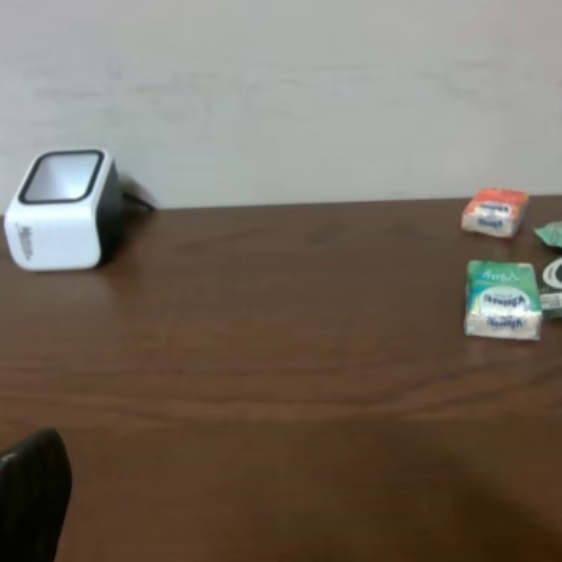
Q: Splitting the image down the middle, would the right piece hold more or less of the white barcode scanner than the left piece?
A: less
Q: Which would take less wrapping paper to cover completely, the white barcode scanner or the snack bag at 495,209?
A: the snack bag
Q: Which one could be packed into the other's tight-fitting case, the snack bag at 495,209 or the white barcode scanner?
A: the snack bag
